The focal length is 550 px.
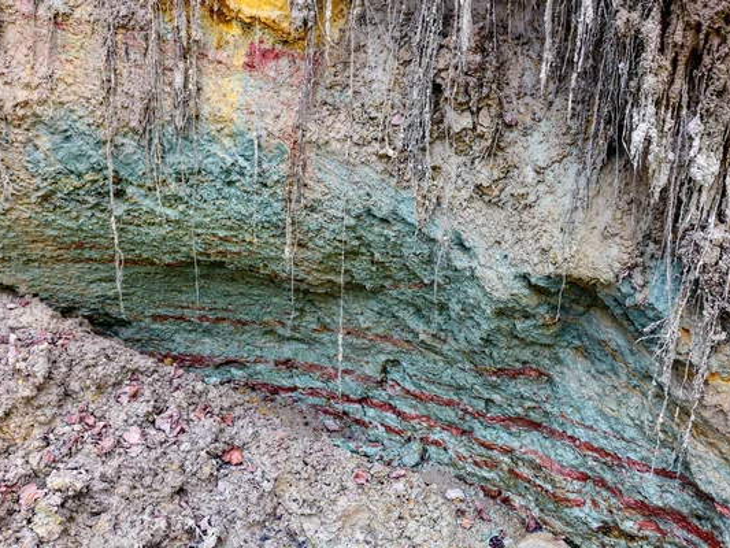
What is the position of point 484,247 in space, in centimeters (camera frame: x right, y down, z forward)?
(54, -12, 248)

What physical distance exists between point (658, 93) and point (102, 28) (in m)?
2.32

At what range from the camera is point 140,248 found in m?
2.89

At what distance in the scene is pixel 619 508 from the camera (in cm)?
261

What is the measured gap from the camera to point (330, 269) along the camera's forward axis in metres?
2.84

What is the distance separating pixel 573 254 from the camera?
2.31 meters

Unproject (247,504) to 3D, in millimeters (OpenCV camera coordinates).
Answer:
(-584, 1146, 2745)

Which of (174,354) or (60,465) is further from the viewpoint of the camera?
(174,354)

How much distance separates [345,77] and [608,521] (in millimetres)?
2475

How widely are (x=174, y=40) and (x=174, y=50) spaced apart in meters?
0.04

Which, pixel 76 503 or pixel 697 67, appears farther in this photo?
pixel 76 503

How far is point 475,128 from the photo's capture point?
240 centimetres

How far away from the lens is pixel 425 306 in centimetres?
283

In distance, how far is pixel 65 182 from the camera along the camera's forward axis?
266 cm

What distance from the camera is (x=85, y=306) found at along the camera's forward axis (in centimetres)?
309

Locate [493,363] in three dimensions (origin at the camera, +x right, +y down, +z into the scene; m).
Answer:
(0.66, 0.46, 2.79)

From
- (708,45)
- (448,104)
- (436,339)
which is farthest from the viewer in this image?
(436,339)

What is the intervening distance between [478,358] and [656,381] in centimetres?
85

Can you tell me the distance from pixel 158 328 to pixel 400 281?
4.85ft

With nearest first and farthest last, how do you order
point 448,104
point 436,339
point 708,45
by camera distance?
point 708,45, point 448,104, point 436,339

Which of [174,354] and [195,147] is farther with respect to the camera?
[174,354]

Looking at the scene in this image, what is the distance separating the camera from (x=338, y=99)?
2.50 m

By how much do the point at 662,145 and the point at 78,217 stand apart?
8.63 ft
